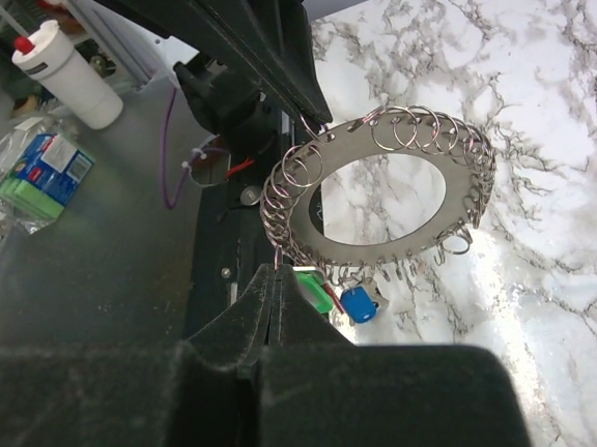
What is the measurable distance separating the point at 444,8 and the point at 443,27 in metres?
0.04

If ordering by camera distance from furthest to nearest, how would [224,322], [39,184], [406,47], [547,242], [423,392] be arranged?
1. [39,184]
2. [406,47]
3. [547,242]
4. [224,322]
5. [423,392]

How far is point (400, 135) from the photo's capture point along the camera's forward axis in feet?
0.68

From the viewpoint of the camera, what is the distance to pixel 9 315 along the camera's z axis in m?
0.56

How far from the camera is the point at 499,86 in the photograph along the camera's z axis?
0.45 m

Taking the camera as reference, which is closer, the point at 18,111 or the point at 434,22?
the point at 434,22

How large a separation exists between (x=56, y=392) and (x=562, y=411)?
347mm

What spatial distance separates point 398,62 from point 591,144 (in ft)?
0.83

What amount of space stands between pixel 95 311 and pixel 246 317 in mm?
477

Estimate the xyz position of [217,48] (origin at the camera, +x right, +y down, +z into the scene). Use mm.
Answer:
(-39, -84, 192)

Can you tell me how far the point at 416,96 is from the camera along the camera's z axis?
491 millimetres

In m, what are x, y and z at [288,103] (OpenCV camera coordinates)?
(-0.005, -0.058, 0.198)

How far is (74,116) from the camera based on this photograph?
76.0 centimetres

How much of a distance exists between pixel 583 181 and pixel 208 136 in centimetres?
46.3

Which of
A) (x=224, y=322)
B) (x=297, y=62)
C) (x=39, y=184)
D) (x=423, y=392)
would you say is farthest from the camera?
(x=39, y=184)

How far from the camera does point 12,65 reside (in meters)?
2.51

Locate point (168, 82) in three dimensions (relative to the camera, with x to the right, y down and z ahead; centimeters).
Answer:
(-23.6, -25.6, 72.9)

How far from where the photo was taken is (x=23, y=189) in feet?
1.92

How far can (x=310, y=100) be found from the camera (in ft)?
0.65

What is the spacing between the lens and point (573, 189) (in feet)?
1.19

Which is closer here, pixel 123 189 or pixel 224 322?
pixel 224 322

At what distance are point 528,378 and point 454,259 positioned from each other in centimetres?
11.1

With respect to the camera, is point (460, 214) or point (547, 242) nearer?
point (460, 214)
